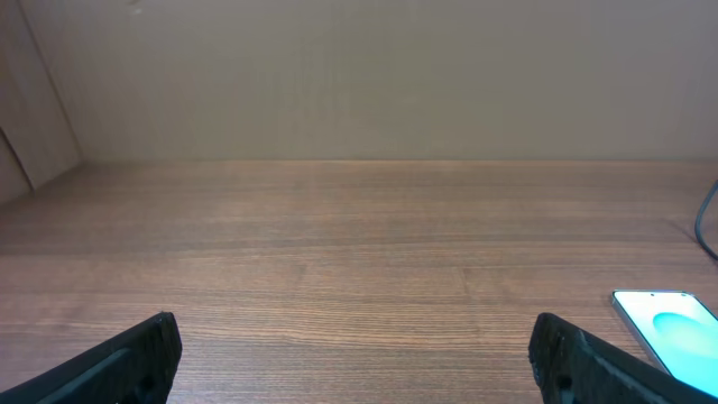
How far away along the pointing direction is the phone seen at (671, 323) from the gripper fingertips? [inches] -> 6.1 inches
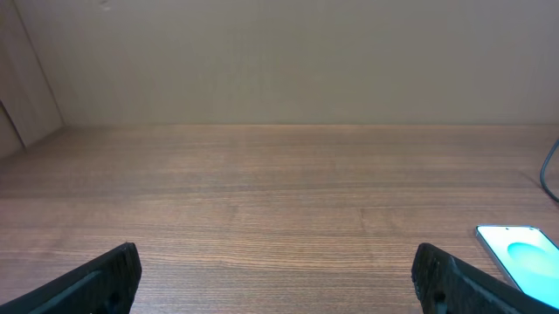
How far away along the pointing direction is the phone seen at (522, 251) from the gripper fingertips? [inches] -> 6.1 inches
